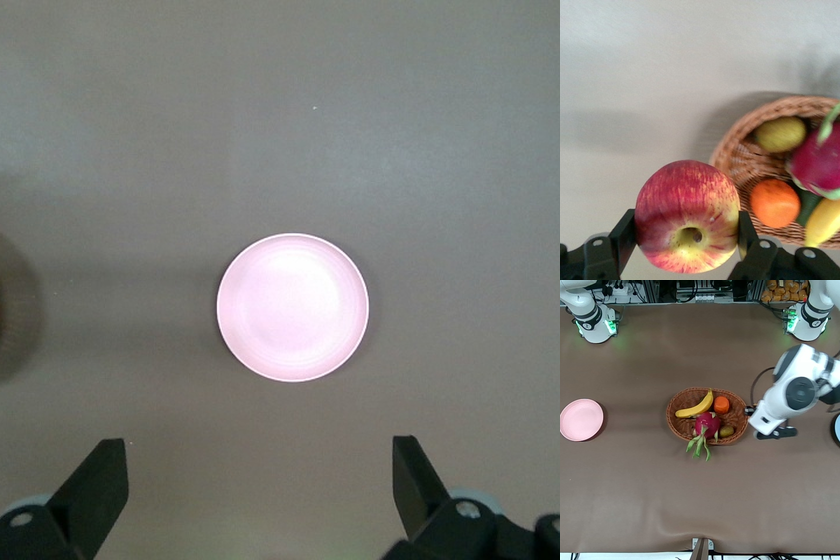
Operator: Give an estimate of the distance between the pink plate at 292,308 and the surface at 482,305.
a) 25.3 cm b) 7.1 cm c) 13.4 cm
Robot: a
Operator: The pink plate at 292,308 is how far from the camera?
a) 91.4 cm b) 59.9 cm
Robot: b
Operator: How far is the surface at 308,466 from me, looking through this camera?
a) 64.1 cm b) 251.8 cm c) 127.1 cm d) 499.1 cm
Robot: a
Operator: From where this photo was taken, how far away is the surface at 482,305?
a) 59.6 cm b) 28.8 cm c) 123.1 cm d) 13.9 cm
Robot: a
